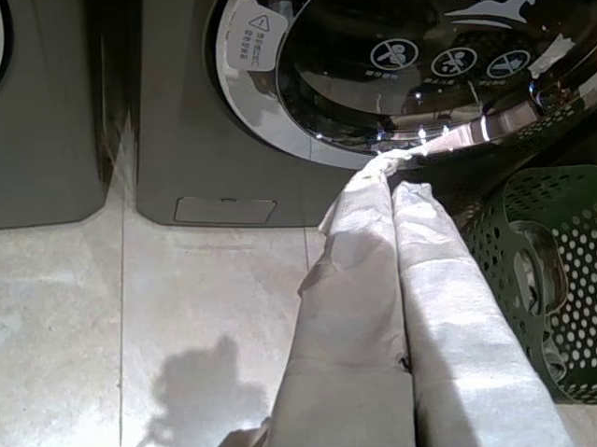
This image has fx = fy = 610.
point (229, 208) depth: 1.09 m.
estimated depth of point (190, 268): 1.16 m.
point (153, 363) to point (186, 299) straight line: 0.13 m.
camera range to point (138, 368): 1.07 m.
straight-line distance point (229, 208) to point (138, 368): 0.32 m.
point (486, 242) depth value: 1.04 m.
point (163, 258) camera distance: 1.15 m.
